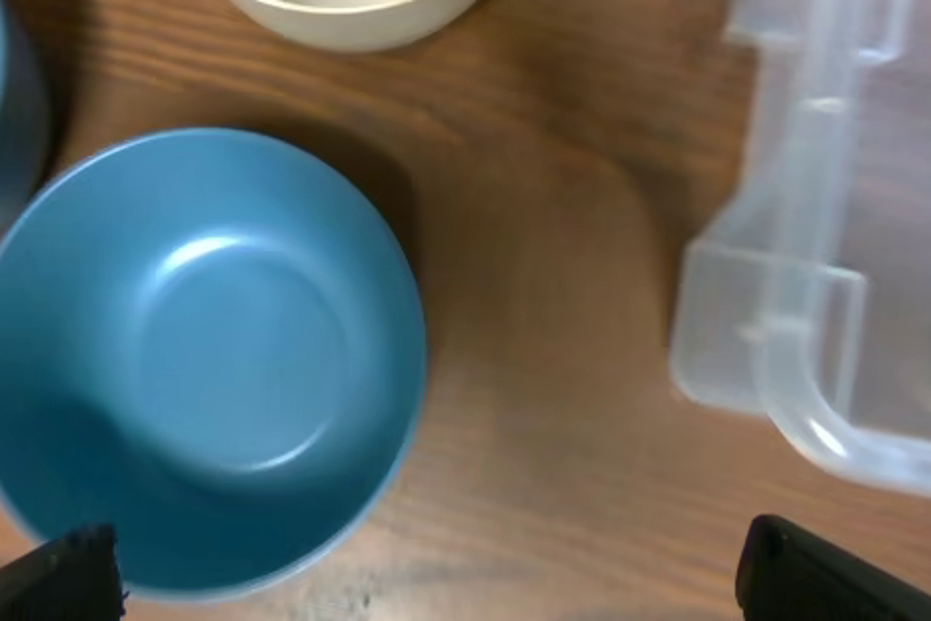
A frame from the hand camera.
how much distance between gripper fingers and the blue bowl at 196,352
No need to be exact.
0.22m

